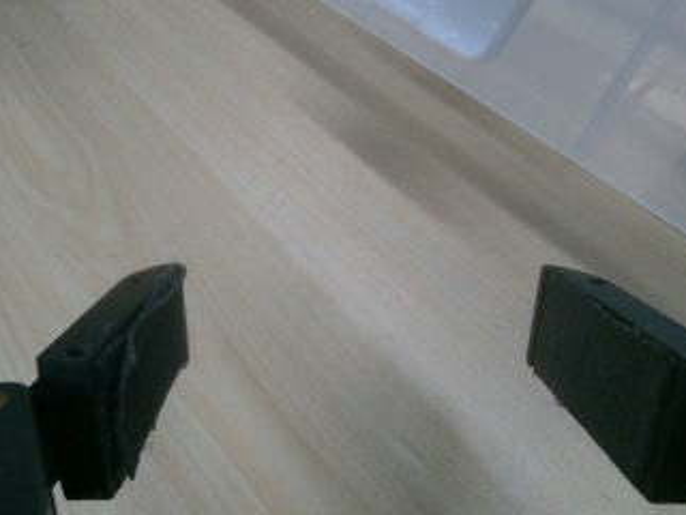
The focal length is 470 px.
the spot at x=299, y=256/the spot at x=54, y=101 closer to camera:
the spot at x=299, y=256
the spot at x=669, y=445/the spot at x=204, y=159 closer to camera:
the spot at x=669, y=445
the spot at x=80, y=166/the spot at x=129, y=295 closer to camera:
the spot at x=129, y=295
